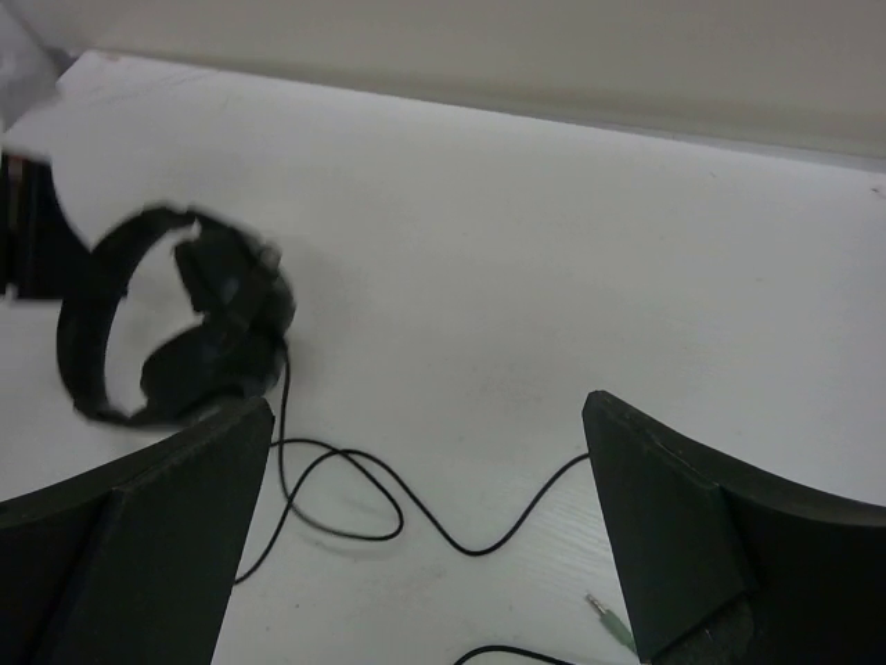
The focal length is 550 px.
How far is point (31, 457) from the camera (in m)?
0.470
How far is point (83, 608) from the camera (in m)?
0.073
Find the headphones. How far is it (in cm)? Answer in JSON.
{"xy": [223, 359], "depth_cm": 34.0}
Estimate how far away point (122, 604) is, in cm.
8.2
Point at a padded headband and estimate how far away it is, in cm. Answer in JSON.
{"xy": [85, 319], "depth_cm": 39.5}
